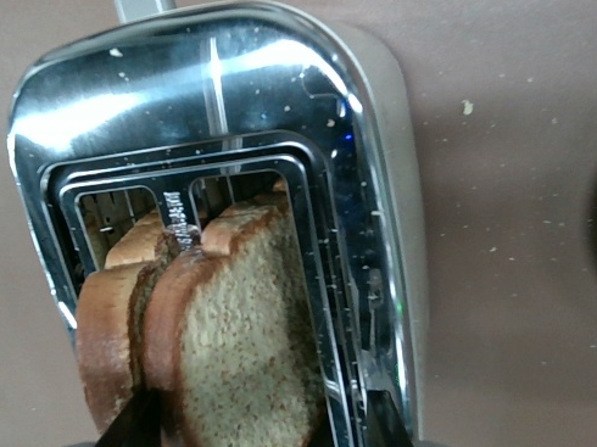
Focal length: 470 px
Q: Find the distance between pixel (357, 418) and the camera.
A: 7.4 in or so.
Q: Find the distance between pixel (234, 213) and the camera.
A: 7.1 in or so.
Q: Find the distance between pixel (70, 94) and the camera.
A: 6.6 in or so.
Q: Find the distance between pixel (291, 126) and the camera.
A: 6.0 in or so.
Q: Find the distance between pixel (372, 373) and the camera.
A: 7.1 in or so.
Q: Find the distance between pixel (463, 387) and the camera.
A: 14.8 in or so.
